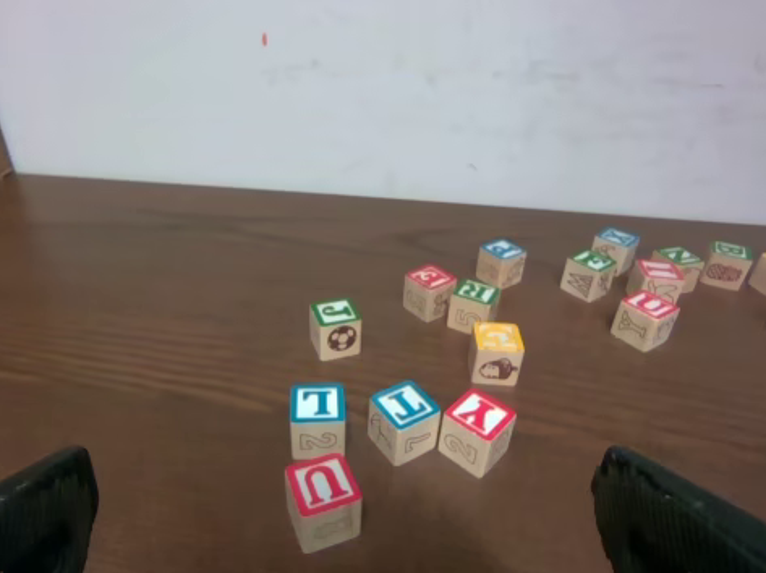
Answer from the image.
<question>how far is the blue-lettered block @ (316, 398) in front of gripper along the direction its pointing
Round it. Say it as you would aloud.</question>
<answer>seven inches</answer>
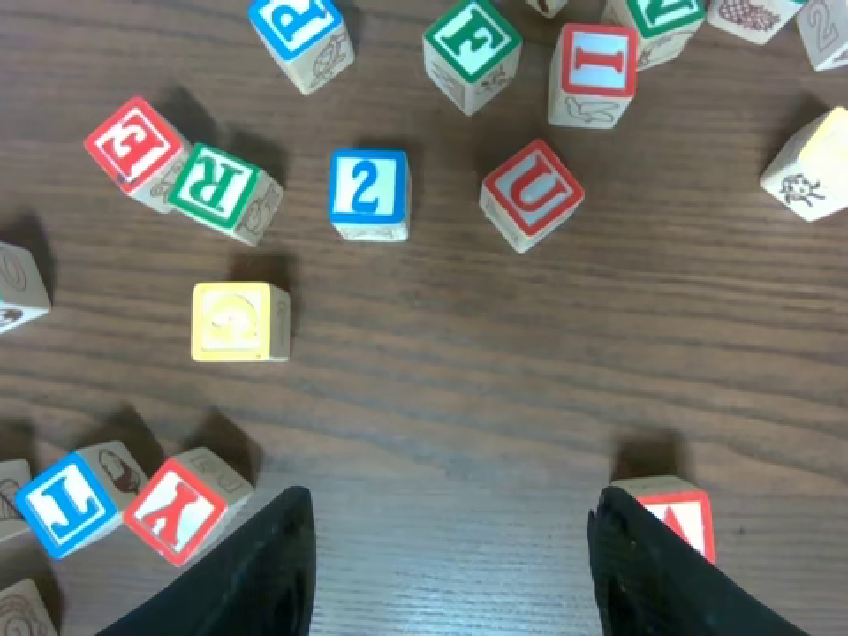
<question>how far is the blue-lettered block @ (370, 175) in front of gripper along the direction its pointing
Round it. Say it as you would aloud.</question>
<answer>six inches</answer>
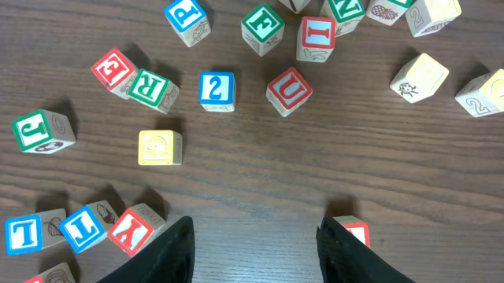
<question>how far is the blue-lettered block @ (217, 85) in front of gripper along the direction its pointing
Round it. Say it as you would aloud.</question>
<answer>six inches</answer>
